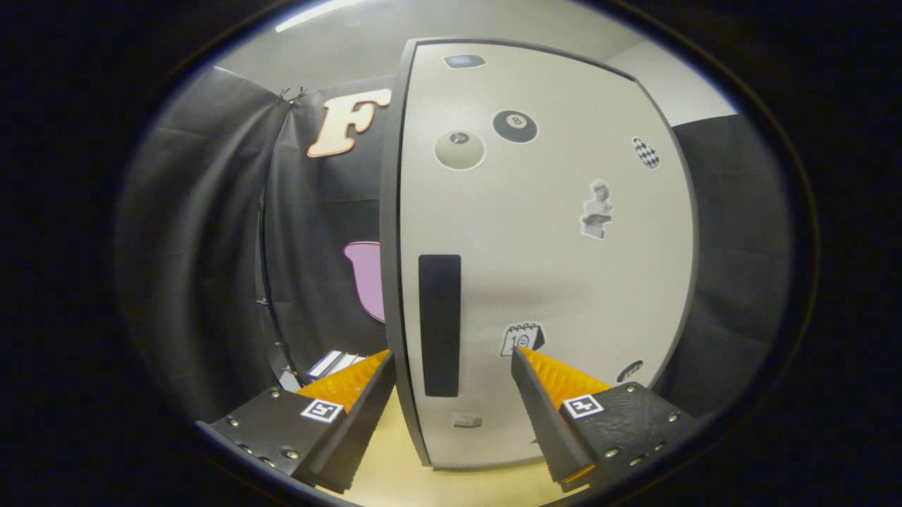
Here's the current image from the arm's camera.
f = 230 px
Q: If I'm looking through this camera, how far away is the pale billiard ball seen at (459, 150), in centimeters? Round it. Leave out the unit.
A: 18
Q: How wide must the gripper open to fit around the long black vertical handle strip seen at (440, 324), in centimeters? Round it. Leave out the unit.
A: 4
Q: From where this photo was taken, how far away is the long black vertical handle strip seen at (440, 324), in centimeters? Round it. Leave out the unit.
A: 20
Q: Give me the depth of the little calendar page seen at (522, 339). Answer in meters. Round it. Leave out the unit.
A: 0.20
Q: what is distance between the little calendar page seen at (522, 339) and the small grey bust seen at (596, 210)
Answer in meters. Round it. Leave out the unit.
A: 0.16
